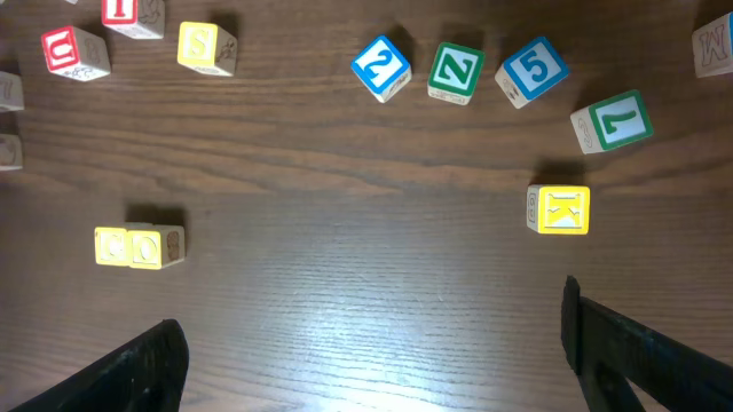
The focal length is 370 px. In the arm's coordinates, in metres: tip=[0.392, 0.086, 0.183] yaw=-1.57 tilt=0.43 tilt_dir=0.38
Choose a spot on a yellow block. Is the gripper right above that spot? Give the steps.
Yellow block: at (197, 34)
Going straight down, the gripper lands at: (406, 244)
Offset right in the picture ~ -0.148 m
Offset up in the picture ~ 0.152 m
Picture right, in the arm's axes = (cos(yaw), sin(yaw)) = (cos(-1.57), sin(-1.57)) = (0.001, -1.000)
Picture up, in the arm's axes = (-sin(yaw), cos(yaw)) = (1.000, 0.001)
Move = offset right * picture right + offset up * picture up = -0.148 * (0.001, -1.000) + 0.152 * (1.000, 0.001) = (0.152, 0.148) m
Target = tip + move = (0.392, 0.086) + (0.152, 0.148) = (0.544, 0.234) m
Distance to move = sqrt(0.152**2 + 0.148**2) = 0.212 m
Lined up (within 0.02 m)? 0.212 >= 0.02, so no
